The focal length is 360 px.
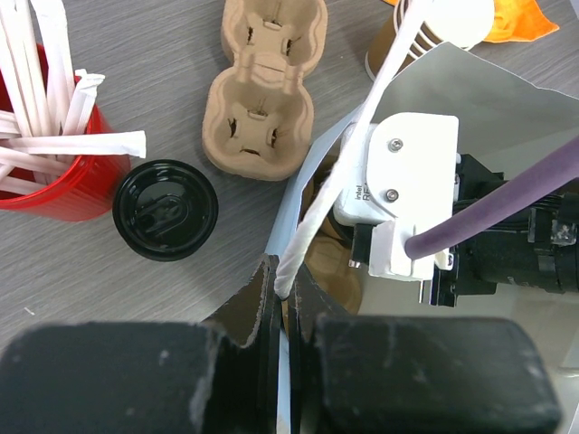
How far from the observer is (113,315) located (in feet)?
1.17

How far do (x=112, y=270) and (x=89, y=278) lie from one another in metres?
0.02

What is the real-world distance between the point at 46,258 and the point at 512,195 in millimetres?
391

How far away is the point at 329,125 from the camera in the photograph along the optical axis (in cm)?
43.4

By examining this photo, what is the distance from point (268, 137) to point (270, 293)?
0.31 metres

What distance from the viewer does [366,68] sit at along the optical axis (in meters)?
0.45

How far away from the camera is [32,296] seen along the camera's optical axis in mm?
337

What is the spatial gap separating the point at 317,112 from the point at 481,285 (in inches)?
11.68

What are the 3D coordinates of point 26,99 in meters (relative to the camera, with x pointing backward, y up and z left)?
(-0.235, 0.080, 0.177)

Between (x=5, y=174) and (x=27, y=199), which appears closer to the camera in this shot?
(x=27, y=199)

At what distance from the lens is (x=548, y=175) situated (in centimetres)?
8.0

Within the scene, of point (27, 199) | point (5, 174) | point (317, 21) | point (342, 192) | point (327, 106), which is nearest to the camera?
point (342, 192)

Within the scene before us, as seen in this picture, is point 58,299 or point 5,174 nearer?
point 5,174

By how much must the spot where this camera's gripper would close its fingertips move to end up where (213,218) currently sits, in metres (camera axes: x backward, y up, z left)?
(-0.179, 0.019, 0.068)

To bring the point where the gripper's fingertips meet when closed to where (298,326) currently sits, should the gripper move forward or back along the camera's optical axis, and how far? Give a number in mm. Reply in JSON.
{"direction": "back", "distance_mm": 74}

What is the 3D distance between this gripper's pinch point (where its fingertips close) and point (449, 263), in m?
0.08

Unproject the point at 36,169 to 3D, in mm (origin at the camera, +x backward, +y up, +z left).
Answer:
(-258, 36, 186)

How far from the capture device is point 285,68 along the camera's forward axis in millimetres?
355

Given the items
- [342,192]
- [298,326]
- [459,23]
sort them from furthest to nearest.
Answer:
[459,23], [342,192], [298,326]

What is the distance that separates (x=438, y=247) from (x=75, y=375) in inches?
3.80

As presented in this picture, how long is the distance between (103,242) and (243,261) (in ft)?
0.47

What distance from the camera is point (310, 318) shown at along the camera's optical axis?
0.08 meters

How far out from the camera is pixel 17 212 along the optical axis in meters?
0.34

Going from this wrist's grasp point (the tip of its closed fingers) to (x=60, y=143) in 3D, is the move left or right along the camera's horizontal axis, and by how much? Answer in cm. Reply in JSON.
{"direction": "left", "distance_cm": 14.4}

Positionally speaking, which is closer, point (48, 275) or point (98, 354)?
point (98, 354)

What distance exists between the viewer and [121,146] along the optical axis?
0.604 feet

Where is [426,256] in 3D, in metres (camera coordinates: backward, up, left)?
(-0.110, -0.012, -0.042)
